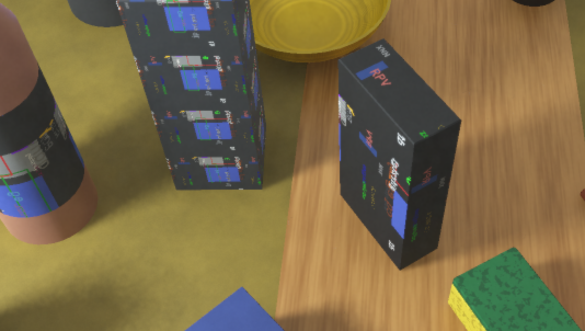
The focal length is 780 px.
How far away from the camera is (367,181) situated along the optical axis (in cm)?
57.3

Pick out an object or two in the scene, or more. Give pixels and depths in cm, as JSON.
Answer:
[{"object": "box", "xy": [394, 151], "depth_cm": 50.2}]

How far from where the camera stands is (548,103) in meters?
0.69

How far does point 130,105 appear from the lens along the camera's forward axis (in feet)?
2.35

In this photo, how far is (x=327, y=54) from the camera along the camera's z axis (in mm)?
687

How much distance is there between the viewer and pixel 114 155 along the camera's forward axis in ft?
2.25

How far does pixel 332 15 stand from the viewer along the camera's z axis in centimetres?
76.8

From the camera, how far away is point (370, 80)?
504mm

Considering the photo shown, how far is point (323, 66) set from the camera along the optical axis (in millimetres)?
734
